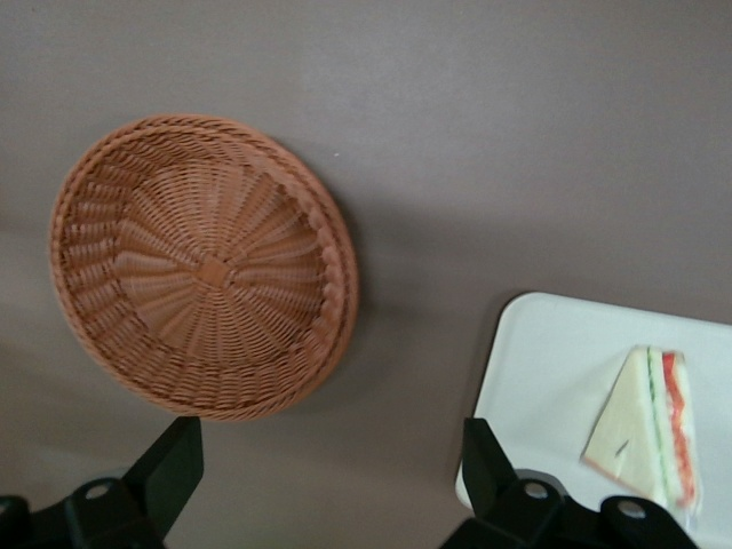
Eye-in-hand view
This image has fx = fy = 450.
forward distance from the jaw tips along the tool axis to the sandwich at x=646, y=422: 22.3 cm
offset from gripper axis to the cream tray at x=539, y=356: 18.9 cm right; 7.3 cm down
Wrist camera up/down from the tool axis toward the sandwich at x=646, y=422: down
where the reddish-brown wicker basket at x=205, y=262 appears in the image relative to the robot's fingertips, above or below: above
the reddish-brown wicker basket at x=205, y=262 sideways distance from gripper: 15.1 cm left
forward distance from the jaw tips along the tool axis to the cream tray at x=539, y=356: 28.2 cm
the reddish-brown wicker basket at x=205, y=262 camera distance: 44.6 cm
